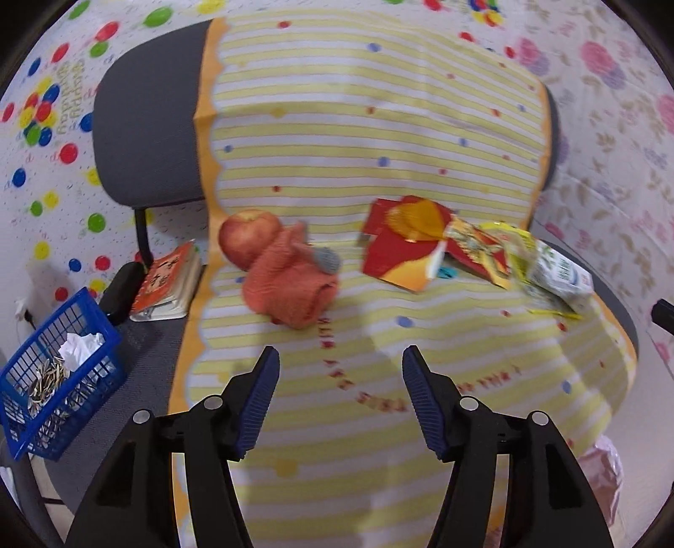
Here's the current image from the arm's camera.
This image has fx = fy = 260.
The surface at (x=511, y=292) lies at roughly 10.8 in from the camera.
The surface at (x=300, y=455) lies at roughly 5.7 in from the camera.
The surface at (x=264, y=312) lies at roughly 9.5 in from the camera.
